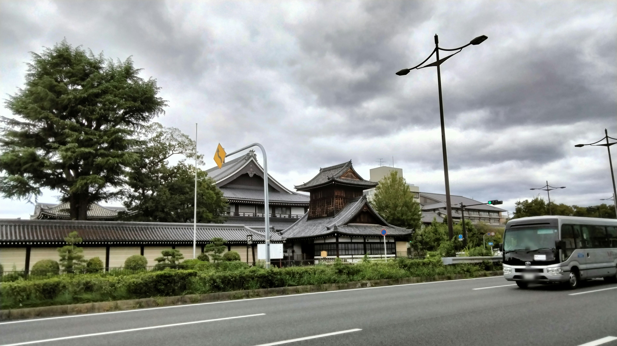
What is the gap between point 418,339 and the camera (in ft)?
20.0

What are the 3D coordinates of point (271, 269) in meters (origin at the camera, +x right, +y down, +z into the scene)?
(-1.33, 3.45, 14.39)

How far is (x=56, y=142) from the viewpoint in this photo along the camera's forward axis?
26.9 metres

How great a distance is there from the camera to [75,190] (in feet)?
85.7

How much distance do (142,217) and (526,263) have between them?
95.8ft

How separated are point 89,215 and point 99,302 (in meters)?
40.3

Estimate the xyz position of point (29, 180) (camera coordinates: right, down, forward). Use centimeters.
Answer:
(-1818, 48, 2628)

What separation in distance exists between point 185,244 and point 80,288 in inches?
651

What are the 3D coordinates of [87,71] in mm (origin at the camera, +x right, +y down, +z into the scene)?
(-15587, -7184, 28438)

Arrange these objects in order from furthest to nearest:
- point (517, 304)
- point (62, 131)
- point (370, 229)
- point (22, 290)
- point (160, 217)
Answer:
point (370, 229)
point (160, 217)
point (62, 131)
point (22, 290)
point (517, 304)

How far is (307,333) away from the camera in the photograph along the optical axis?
6723mm

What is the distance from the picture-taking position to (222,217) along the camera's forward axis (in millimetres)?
38188

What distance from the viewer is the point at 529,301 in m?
9.79

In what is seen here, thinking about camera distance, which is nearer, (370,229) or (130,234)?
(130,234)

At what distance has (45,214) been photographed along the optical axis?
146ft

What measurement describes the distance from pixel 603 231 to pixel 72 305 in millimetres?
17209

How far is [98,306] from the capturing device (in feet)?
37.2

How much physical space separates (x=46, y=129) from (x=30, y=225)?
6884 mm

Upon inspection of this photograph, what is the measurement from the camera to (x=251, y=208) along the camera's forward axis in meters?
48.6

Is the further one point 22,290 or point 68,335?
point 22,290

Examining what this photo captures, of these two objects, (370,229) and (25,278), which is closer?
(25,278)

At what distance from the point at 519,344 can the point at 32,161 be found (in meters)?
28.9

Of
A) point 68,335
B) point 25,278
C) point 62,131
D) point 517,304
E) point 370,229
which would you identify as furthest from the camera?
point 370,229
